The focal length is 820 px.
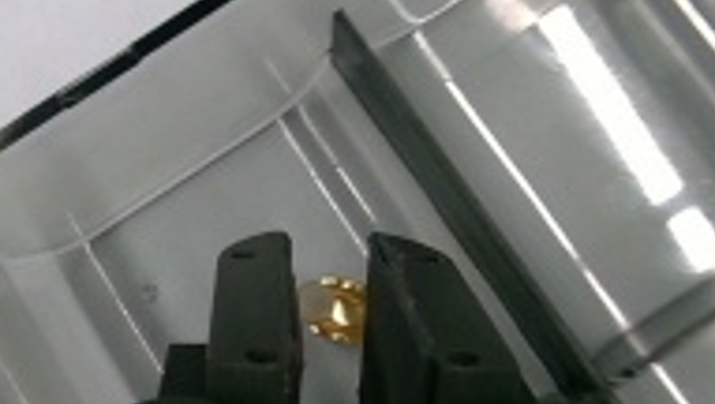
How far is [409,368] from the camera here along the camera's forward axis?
7.9 centimetres

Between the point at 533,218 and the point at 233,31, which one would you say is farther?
the point at 533,218

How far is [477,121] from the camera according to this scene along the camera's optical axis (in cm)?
13.3

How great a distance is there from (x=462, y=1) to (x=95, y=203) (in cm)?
6.7

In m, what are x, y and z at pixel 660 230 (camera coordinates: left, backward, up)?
(-0.045, -0.129, -0.005)

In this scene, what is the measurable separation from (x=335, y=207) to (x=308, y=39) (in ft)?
0.088

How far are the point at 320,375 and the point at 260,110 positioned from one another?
43 millimetres

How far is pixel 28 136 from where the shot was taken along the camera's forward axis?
0.087m

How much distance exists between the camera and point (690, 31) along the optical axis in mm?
136

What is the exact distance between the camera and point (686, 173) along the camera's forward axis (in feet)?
0.430

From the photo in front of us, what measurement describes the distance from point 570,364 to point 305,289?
0.039 metres

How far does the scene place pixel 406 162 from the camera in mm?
125

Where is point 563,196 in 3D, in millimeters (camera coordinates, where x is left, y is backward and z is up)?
(-31, -130, 1)

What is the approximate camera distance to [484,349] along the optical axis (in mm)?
76

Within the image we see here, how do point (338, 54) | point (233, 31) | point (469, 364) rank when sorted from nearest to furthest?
point (469, 364), point (233, 31), point (338, 54)

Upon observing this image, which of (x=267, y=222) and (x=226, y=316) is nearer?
(x=226, y=316)

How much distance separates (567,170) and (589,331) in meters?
0.025

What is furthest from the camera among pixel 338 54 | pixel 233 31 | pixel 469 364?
pixel 338 54

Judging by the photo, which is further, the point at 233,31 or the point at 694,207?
the point at 694,207

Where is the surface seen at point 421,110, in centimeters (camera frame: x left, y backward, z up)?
(-1.0, -13.3, 1.4)

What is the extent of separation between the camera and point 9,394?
0.096 metres

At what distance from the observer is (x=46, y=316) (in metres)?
0.125

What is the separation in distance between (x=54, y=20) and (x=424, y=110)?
6.5cm
